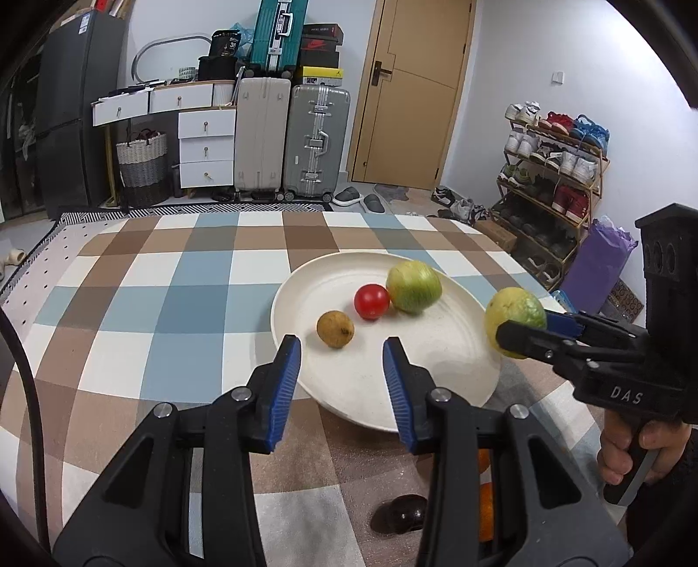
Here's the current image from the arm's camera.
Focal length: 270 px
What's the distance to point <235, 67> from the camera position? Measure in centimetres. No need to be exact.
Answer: 132 cm
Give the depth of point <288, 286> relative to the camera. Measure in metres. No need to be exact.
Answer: 0.27 m
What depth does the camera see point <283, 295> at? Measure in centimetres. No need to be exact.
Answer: 25 cm
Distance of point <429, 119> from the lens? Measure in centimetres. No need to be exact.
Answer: 229 cm
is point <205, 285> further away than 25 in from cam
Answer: nope
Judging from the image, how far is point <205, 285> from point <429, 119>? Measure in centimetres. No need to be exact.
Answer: 275 cm
